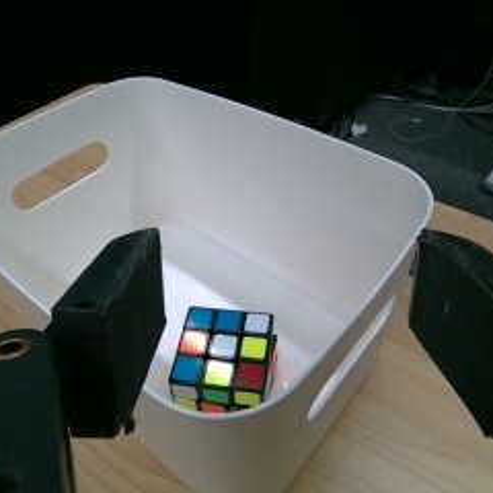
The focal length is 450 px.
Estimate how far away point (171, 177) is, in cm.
39.5
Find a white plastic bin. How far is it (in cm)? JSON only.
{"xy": [290, 214], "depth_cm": 33.2}
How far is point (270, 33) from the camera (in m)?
1.313
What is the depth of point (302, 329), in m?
0.346
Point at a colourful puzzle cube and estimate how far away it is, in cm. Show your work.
Position in the image: (220, 376)
Opposite edges: (175, 356), (273, 366)
Apparent size = √((273 - 175)² + (366 - 356)²) = 99 px
Actual size ≈ 5.8 cm
Depth = focal length · actual size / apparent size = 450 · 5.8 / 99 = 26.4 cm
